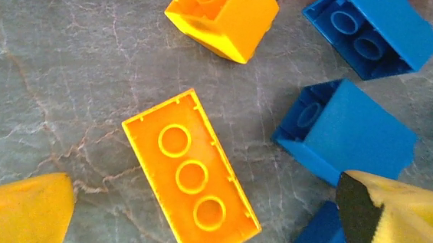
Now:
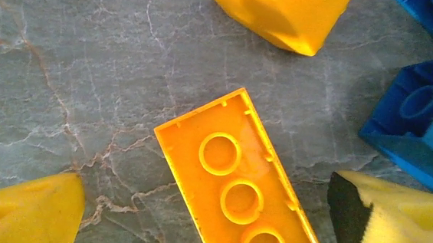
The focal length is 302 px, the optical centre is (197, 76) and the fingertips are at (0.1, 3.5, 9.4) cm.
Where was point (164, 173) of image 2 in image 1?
[130, 159]
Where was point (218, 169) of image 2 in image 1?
[173, 153]
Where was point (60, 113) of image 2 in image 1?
[39, 113]
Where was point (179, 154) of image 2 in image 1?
[142, 142]
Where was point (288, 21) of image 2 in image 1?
[225, 39]
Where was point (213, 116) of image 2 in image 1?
[169, 111]
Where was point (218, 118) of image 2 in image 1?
[172, 113]
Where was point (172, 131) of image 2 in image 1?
[137, 124]
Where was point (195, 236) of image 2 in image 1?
[156, 208]
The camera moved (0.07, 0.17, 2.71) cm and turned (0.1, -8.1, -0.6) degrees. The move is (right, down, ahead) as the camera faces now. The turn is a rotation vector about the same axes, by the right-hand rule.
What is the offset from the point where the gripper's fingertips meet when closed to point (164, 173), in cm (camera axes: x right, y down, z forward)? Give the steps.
In image 1: (130, 159)
Lens distortion: small
With the camera's turn undone = (130, 159) rotated by (-0.1, 8.1, 0.6) degrees = (173, 157)
Parallax in y = 157 - 173 = -16 px
Pixels from centre = 157 - 76 = 81 px
Depth = (focal length · move down - pixels from centre · move ahead) / parallax = (302 · 0.17 - 81 · 2.71) / (-16) = (51.34 - 219.51) / (-16) = -168.17 / (-16) = 10.5 cm
Right of the camera = (x - centre x) · depth / focal length = (164 - 197) · 10.5 / 302 = -1.1 cm
Down from the camera = (y - centre y) · depth / focal length = (173 - 76) · 10.5 / 302 = 3.4 cm
Offset = (right, down, depth) - fingertips = (-1.1, 3.4, 10.5) - (0.1, 3.5, 9.4) = (-1.2, -0.1, 1.1) cm
Is that point where the fingertips would close? maybe
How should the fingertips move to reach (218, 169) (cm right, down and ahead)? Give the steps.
In image 1: (173, 153)
Lens distortion: small
With the camera's turn undone = (173, 153) rotated by (-0.1, 8.1, 0.6) degrees = (215, 153)
Parallax in y = 153 - 169 = -16 px
Pixels from centre = 153 - 76 = 77 px
Depth = (focal length · move down - pixels from centre · move ahead) / parallax = (302 · 0.17 - 77 · 2.71) / (-16) = (51.34 - 208.67) / (-16) = -157.33 / (-16) = 9.8 cm
Right of the camera = (x - centre x) · depth / focal length = (218 - 197) · 9.8 / 302 = 0.7 cm
Down from the camera = (y - centre y) · depth / focal length = (169 - 76) · 9.8 / 302 = 3.0 cm
Offset = (right, down, depth) - fingertips = (0.7, 3.0, 9.8) - (0.1, 3.5, 9.4) = (0.6, -0.5, 0.4) cm
Is that point where the fingertips would close? maybe
